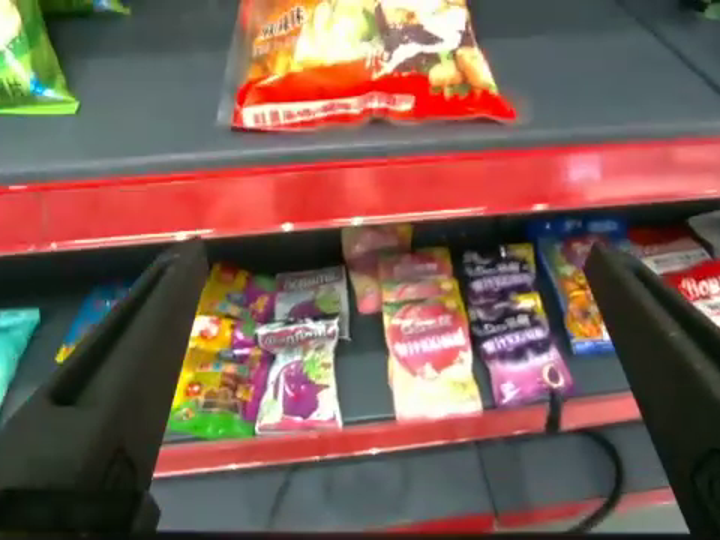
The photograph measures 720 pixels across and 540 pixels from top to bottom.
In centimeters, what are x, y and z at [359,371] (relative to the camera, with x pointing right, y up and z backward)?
(-0.1, -13.6, -66.0)

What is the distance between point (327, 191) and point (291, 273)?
473mm

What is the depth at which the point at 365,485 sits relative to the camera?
0.931 meters

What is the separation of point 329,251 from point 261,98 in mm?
478

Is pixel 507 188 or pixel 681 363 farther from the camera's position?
pixel 507 188

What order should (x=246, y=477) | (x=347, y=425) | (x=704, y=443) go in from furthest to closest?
1. (x=246, y=477)
2. (x=347, y=425)
3. (x=704, y=443)

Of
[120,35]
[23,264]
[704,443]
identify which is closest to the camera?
[704,443]

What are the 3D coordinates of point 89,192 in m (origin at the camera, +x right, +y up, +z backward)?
(-0.152, 0.043, -0.279)

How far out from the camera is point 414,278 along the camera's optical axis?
2.379ft

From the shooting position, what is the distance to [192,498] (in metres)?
0.898

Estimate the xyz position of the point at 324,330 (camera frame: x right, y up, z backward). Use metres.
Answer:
(-0.047, -0.081, -0.654)

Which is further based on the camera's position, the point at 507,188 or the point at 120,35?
the point at 120,35

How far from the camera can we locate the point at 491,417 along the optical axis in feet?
2.061

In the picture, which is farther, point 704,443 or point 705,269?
point 705,269

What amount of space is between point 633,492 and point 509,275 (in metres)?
0.555

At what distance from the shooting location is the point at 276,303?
2.344 feet

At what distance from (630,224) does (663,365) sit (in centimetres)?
84.0

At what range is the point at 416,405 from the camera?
62.5 centimetres

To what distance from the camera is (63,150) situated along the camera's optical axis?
29.2cm

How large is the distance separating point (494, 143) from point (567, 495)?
0.875m

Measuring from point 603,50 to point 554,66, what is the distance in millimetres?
52

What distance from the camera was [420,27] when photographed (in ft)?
0.955

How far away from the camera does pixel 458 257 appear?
30.31 inches
